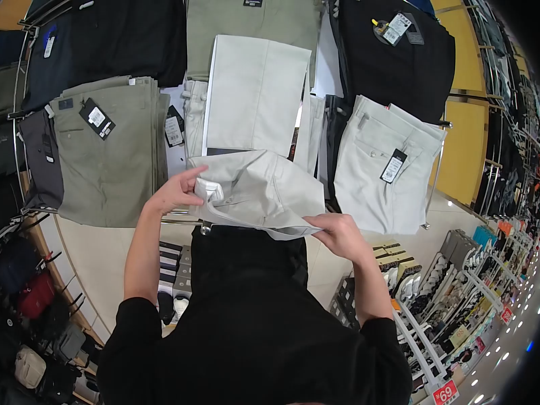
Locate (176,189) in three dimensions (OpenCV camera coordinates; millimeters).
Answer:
(-189, -27, 390)

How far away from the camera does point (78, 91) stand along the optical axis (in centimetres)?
25.7

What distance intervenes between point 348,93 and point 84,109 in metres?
0.659

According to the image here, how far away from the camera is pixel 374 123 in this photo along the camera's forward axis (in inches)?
17.24

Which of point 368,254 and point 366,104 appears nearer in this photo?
point 368,254

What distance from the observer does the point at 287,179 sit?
495 millimetres

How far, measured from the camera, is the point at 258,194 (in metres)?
0.434

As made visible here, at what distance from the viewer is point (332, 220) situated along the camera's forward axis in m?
0.347

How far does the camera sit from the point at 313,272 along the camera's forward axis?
5.462 ft

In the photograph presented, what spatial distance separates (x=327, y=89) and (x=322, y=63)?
0.078 metres

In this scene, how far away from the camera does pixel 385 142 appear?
477 mm

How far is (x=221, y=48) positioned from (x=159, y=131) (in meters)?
0.250

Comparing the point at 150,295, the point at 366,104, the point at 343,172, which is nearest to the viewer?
the point at 150,295

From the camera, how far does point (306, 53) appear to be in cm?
41.8

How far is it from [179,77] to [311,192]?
448 mm

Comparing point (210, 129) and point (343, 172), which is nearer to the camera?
point (210, 129)

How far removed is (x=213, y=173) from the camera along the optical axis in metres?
0.493

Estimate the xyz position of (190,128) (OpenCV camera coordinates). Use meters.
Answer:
(-0.194, -0.188, 0.468)

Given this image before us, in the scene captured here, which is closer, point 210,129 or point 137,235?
point 137,235

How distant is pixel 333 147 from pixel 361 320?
1.498 ft

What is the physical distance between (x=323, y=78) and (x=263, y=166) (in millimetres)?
322

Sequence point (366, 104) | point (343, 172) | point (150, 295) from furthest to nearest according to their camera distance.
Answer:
point (343, 172)
point (366, 104)
point (150, 295)

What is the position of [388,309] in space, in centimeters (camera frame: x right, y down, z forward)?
(25.2, 21.5, 33.5)
